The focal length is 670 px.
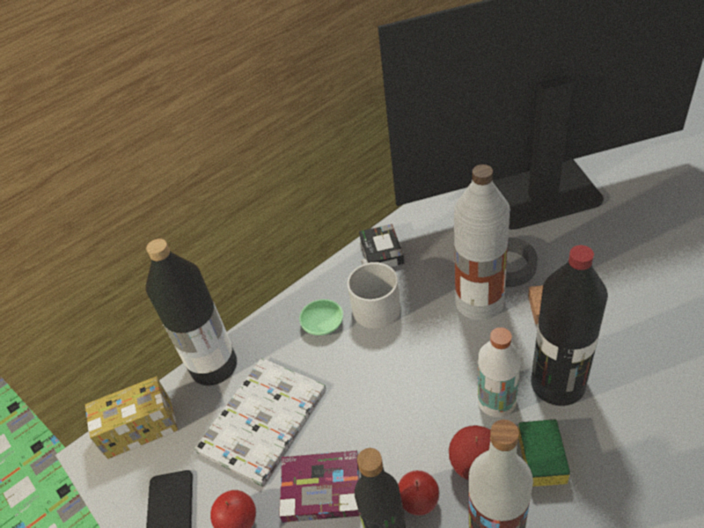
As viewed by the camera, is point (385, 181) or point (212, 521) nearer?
point (212, 521)

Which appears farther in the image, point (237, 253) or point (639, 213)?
point (237, 253)

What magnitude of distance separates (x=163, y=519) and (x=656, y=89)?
46.00 inches

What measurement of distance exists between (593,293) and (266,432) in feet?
1.83

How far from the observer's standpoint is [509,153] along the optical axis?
1.32 m

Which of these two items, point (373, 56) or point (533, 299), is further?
point (373, 56)

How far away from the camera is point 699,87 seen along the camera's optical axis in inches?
63.09

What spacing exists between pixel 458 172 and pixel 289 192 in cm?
42.5

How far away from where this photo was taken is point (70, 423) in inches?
57.71

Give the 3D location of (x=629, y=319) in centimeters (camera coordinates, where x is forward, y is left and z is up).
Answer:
(118.2, -48.6, -9.6)

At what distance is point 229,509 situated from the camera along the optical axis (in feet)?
3.19

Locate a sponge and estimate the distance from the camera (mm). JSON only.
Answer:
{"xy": [544, 451], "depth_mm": 997}

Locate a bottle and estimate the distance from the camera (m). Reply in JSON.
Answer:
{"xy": [498, 374], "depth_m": 0.996}

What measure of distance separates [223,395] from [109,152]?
0.47m

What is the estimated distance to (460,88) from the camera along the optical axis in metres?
1.19

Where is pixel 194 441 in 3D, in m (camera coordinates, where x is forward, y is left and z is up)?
(1.123, 0.263, -0.295)

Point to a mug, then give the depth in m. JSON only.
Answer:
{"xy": [374, 287], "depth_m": 1.285}

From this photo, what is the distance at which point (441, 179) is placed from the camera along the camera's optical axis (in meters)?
1.32

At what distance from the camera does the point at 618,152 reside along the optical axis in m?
1.48

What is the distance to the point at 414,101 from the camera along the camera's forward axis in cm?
118.0
